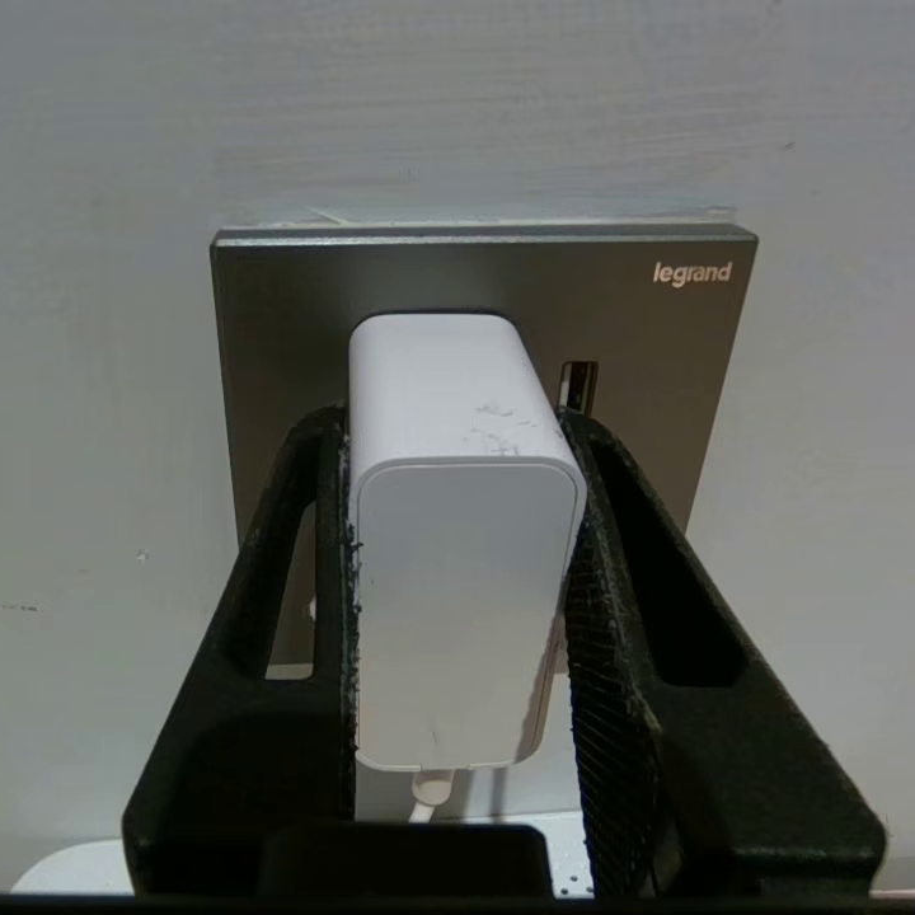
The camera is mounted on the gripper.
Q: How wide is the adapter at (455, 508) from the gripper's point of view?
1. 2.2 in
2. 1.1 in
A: 2
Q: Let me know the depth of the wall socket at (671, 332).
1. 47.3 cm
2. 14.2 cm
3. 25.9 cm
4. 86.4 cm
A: 2
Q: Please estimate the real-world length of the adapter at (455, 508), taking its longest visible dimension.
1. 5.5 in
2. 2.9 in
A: 2
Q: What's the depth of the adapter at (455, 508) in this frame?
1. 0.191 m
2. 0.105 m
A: 2
